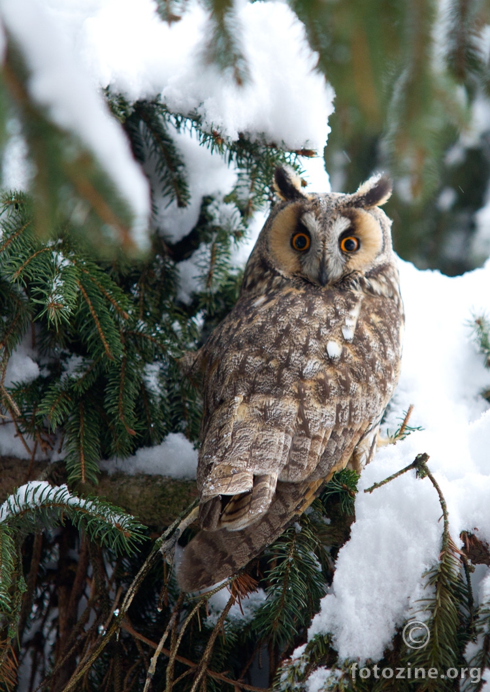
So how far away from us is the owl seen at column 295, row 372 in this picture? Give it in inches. 18.2 inches.
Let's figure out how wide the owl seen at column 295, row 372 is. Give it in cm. It's about 14.2 centimeters across.
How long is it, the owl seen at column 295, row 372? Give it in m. About 0.330 meters, I think.
